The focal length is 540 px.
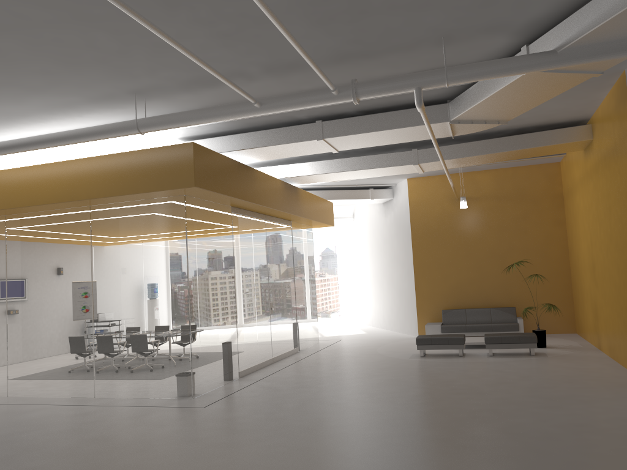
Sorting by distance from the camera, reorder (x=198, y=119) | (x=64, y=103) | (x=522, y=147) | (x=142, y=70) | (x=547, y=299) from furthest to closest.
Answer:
1. (x=547, y=299)
2. (x=522, y=147)
3. (x=64, y=103)
4. (x=198, y=119)
5. (x=142, y=70)

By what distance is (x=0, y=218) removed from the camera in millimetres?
10031

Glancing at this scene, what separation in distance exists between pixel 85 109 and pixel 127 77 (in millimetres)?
1513

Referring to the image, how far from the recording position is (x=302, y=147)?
9.58m

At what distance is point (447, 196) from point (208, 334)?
8.56 metres

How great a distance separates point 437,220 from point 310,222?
3.67 meters

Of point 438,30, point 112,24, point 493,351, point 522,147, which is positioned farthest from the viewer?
point 493,351

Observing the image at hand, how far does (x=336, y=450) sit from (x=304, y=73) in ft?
15.3

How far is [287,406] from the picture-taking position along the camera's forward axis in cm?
778

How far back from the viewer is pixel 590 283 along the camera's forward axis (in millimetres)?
11570

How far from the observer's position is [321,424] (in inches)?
264

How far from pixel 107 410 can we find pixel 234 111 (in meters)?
4.86

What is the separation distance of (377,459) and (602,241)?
23.1ft

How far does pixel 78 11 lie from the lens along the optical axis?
526 cm

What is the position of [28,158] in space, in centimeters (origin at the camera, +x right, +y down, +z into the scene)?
(-565, -152, 1077)

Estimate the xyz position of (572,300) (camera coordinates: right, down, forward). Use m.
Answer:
(6.70, 1.71, 14.07)

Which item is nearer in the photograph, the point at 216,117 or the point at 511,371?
the point at 216,117

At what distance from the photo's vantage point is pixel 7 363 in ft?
32.1

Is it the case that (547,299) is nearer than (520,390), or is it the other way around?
(520,390)

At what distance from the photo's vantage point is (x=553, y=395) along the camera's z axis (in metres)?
7.49

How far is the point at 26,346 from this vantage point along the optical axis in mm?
9680

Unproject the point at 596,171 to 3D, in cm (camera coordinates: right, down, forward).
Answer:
(525, -119, 1007)

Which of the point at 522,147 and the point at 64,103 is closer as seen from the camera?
the point at 64,103
